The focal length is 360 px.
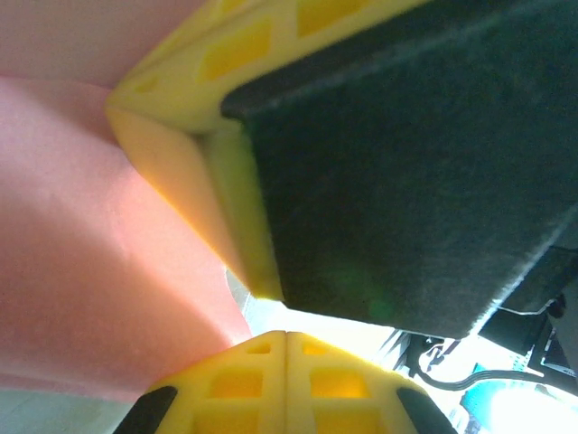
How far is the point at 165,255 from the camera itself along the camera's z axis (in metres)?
0.080

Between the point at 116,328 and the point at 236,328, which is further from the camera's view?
the point at 236,328

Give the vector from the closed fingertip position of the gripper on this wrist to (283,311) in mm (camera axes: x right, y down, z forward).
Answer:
(-1, -2, 30)

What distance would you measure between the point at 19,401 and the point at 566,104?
9.1 cm

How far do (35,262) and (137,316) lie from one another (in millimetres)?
26

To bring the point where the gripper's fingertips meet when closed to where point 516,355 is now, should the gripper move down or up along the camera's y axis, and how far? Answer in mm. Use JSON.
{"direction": "down", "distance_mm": 78}

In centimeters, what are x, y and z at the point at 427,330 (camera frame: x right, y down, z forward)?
(2.4, 1.8, 5.8)

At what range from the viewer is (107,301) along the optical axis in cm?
7.3

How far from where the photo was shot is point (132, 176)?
6.9 cm

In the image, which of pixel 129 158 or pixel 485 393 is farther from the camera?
pixel 485 393

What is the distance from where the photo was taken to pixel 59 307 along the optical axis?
0.066 metres

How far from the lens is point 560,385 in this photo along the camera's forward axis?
262mm

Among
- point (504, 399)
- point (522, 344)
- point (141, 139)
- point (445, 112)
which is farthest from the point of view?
point (504, 399)

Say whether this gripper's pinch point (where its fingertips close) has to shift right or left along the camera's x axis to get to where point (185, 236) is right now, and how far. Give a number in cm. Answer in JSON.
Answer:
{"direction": "left", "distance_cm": 2.3}

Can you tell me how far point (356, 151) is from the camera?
1.20 inches

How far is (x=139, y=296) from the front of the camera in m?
0.078

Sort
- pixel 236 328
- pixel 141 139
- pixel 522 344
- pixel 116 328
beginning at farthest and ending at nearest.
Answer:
1. pixel 522 344
2. pixel 236 328
3. pixel 116 328
4. pixel 141 139

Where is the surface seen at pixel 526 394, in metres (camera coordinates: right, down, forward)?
(0.450, 0.323, 0.650)

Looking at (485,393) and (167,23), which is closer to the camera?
(167,23)

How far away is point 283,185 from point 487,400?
870 mm

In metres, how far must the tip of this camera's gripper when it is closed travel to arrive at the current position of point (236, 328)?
0.020

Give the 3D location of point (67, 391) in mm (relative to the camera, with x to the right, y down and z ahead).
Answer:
(-44, 35, 72)

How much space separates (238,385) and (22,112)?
0.203 ft

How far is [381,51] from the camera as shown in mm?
26

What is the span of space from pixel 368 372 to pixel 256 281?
3.6 centimetres

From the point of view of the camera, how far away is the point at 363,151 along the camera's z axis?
0.030 meters
